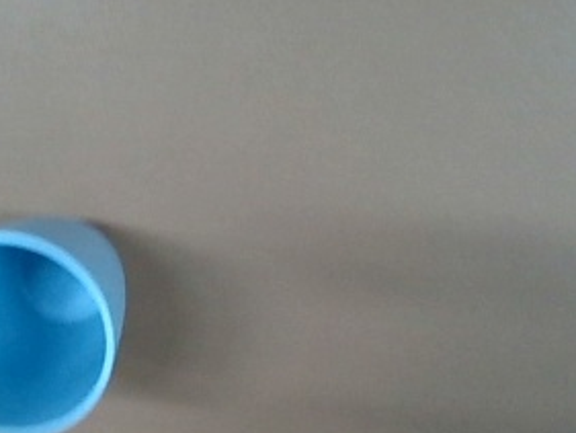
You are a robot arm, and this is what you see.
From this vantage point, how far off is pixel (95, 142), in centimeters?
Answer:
36.4 centimeters
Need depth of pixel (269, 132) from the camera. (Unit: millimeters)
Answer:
369 millimeters
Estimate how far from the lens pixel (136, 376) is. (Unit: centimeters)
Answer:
38.6 centimeters
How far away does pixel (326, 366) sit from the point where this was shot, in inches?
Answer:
15.4 inches
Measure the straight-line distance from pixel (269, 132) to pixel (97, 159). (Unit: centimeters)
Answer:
8.0 centimeters
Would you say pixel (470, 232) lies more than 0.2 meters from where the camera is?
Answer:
Yes
